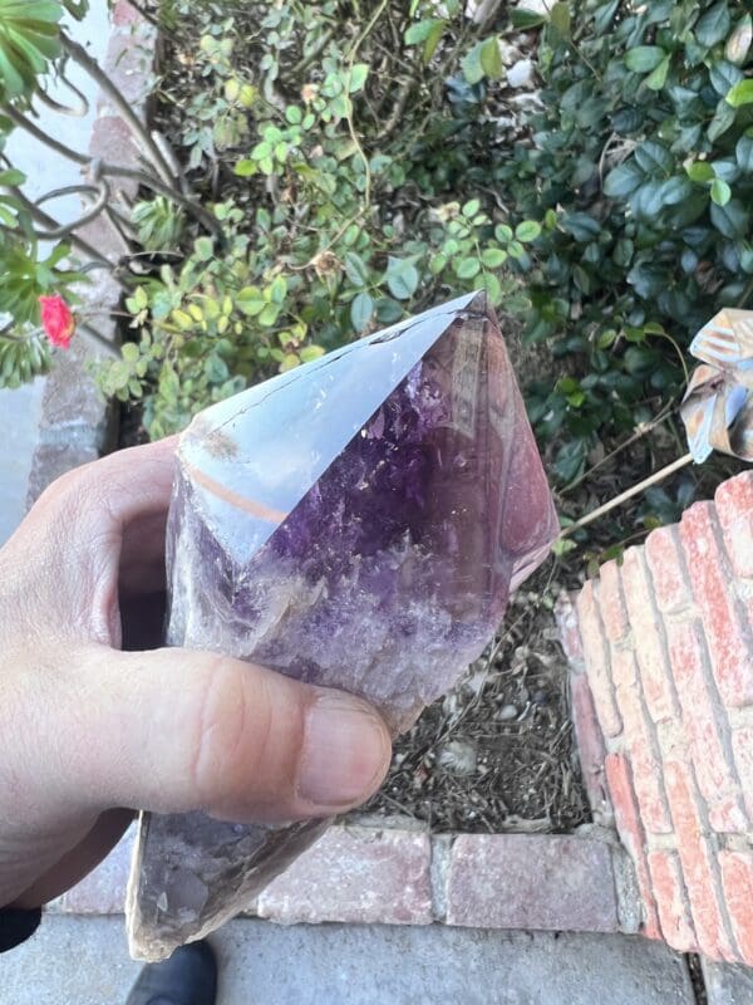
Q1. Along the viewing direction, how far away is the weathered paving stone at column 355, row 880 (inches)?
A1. Maybe 49.9in.

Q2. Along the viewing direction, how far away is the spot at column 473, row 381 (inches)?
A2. Maybe 28.7in.

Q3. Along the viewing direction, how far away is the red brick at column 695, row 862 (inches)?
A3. Maybe 44.2in.

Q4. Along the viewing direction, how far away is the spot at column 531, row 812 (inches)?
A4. Maybe 51.5in.

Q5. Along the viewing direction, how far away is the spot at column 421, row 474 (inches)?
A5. Maybe 28.4in.

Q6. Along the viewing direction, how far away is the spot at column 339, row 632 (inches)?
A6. Maybe 29.2in.

